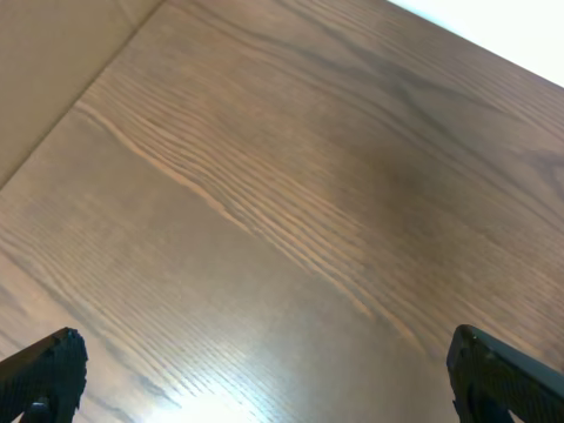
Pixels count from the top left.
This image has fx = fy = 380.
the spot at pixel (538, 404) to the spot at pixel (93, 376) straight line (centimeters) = 44.3
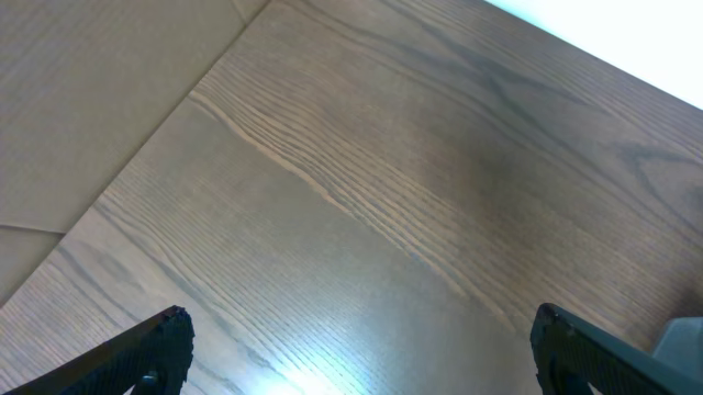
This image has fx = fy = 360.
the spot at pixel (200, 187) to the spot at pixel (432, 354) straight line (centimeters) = 35.0
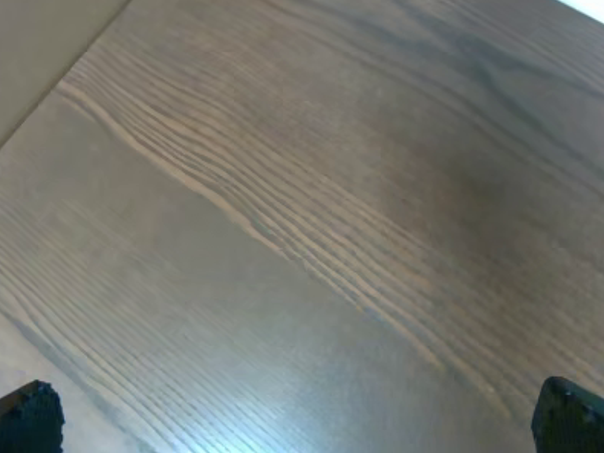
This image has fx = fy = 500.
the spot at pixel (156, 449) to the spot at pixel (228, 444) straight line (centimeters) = 6.0
